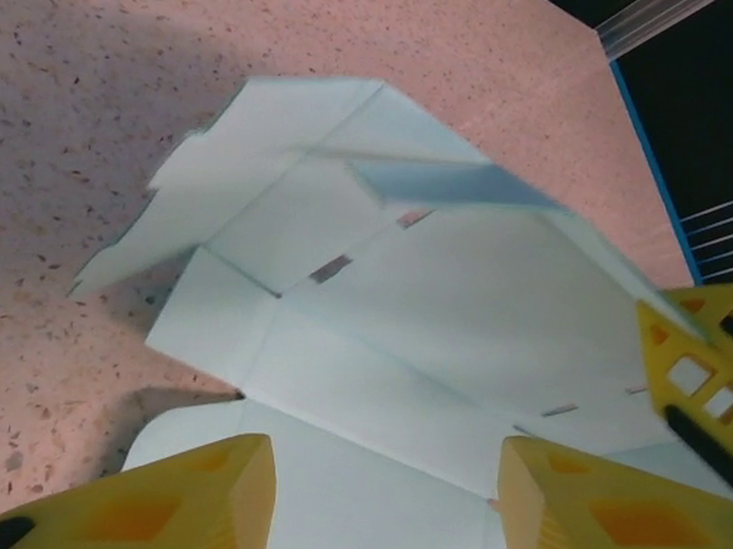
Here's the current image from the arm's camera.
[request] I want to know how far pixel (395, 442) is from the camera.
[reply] 245 mm
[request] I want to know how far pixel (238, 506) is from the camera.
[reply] 76 mm
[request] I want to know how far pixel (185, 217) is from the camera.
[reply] 162 mm
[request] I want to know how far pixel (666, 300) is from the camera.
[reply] 159 mm
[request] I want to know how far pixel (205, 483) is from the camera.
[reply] 74 mm
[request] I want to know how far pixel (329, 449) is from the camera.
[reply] 225 mm
